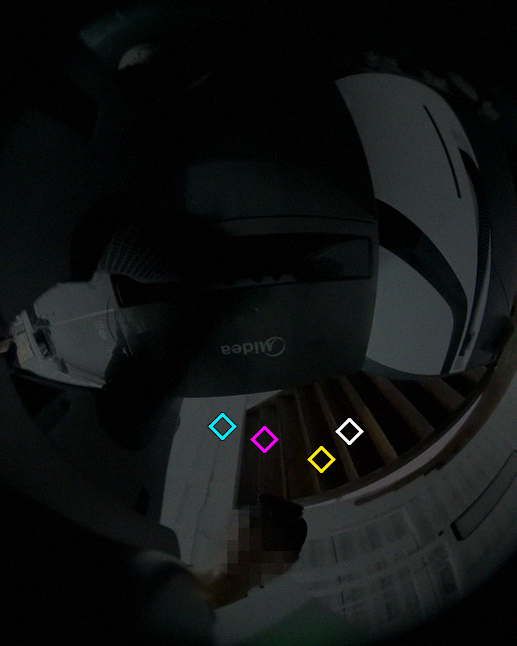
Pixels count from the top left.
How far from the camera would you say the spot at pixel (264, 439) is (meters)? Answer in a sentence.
Its depth is about 1.538m.
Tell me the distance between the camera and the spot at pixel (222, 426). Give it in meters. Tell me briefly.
About 1.739m.
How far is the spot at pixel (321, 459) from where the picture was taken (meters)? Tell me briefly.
Roughly 0.982m.
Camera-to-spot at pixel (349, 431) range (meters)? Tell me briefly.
1.033m.
